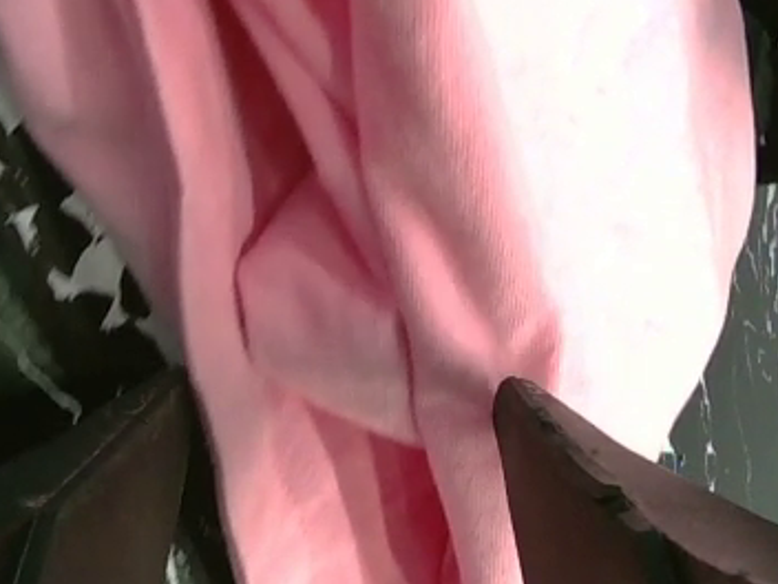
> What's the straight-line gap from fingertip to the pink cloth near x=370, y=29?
Around 6.2 centimetres to the pink cloth near x=370, y=29.
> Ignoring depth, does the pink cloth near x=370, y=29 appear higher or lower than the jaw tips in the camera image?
In the camera image, the pink cloth near x=370, y=29 appears higher than the jaw tips.
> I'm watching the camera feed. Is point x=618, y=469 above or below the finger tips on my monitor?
In the camera image, point x=618, y=469 is below the finger tips.
